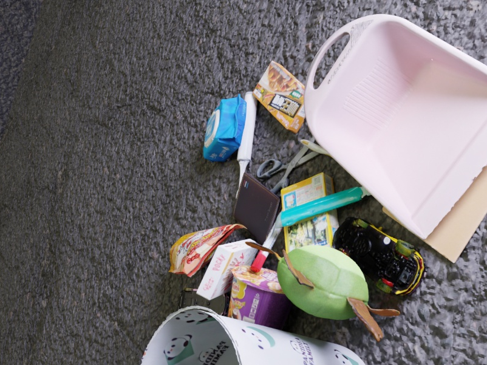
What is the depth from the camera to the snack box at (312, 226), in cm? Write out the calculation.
Edges: (320, 172), (319, 245)
Physical size parallel to the image plane ≈ 11.4 cm
Apparent size = √((320 − 319)² + (245 − 172)²) = 73 px
Focal length ≈ 560 px
Distance from the camera = focal length × physical size / apparent size = 560 × 11.4 / 73 = 87.5 cm
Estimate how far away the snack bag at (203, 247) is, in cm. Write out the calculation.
Edges: (179, 274), (236, 223)
Physical size parallel to the image plane ≈ 13.5 cm
Apparent size = √((236 − 179)² + (274 − 223)²) = 76 px
Distance from the camera = focal length × physical size / apparent size = 560 × 13.5 / 76 = 99.5 cm
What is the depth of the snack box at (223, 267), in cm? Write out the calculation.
Edges: (241, 239), (210, 300)
Physical size parallel to the image plane ≈ 11.2 cm
Apparent size = √((241 − 210)² + (300 − 239)²) = 68 px
Distance from the camera = focal length × physical size / apparent size = 560 × 11.2 / 68 = 92.2 cm
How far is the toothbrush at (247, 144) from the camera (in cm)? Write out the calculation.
Edges: (249, 91), (236, 197)
Physical size parallel to the image plane ≈ 20.5 cm
Apparent size = √((249 − 236)² + (197 − 91)²) = 107 px
Distance from the camera = focal length × physical size / apparent size = 560 × 20.5 / 107 = 107.3 cm
